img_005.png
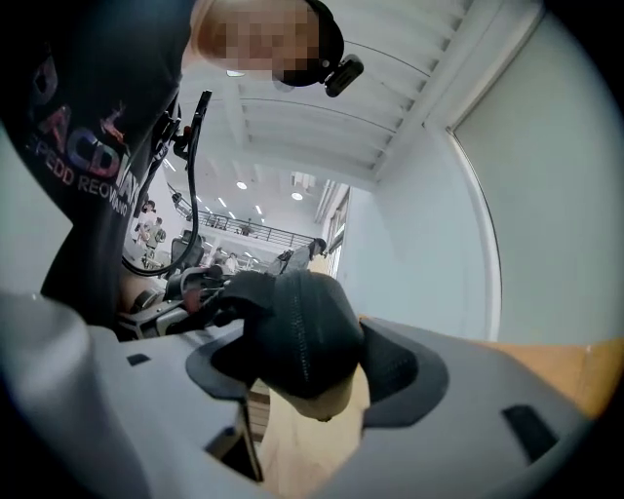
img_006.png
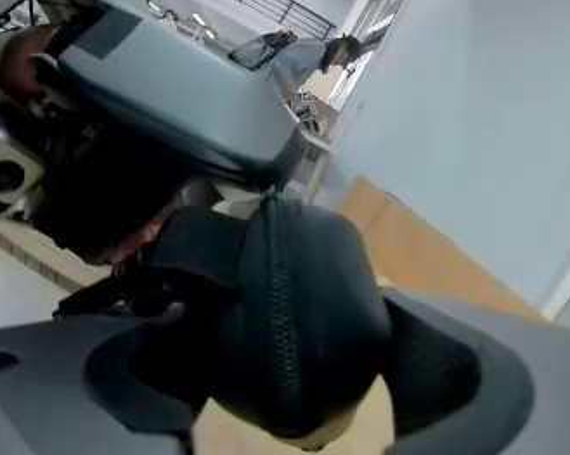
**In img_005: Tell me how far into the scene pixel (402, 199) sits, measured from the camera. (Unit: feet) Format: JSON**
{"answer_ft": 3}

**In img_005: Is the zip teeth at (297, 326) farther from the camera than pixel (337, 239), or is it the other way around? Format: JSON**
{"answer": "pixel (337, 239)"}

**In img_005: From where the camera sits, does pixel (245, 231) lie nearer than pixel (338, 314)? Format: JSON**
{"answer": false}

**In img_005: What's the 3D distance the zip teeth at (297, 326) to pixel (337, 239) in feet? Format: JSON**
{"answer_ft": 8}

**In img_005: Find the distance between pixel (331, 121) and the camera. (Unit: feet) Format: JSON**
{"answer_ft": 4}

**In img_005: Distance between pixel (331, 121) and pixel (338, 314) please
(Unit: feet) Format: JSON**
{"answer_ft": 6}

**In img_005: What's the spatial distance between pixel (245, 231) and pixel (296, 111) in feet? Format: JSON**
{"answer_ft": 8}

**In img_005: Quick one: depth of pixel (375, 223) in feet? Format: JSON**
{"answer_ft": 5}

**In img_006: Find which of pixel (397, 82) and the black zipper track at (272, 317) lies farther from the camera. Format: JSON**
{"answer": "pixel (397, 82)"}

